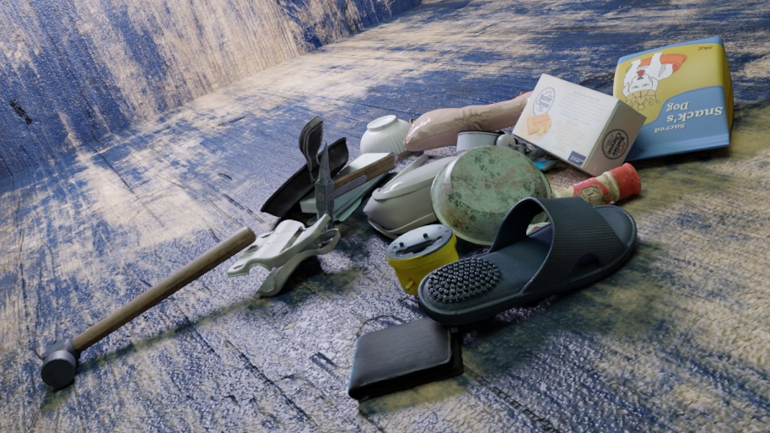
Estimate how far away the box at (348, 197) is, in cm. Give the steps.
Opposite edges: (312, 213), (388, 153)
True size ≈ 16.2 cm
Size in the image = √((388 - 312)² + (213 - 153)²) = 97 px
Focal length ≈ 770 px
Distance = focal length × true size / size in the image = 770 × 16.2 / 97 = 128.6 cm
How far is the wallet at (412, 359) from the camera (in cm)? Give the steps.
Opposite edges: (351, 370), (460, 341)
True size ≈ 11.4 cm
Size in the image = √((460 - 351)² + (370 - 341)²) = 113 px
Distance = focal length × true size / size in the image = 770 × 11.4 / 113 = 77.7 cm
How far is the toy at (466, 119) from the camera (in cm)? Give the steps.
Opposite edges: (406, 136), (521, 113)
True size ≈ 19.6 cm
Size in the image = √((521 - 406)² + (136 - 113)²) = 117 px
Distance = focal length × true size / size in the image = 770 × 19.6 / 117 = 129.0 cm
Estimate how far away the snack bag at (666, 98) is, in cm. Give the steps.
Opposite edges: (612, 95), (729, 73)
True size ≈ 16.7 cm
Size in the image = √((729 - 612)² + (95 - 73)²) = 119 px
Distance = focal length × true size / size in the image = 770 × 16.7 / 119 = 108.1 cm
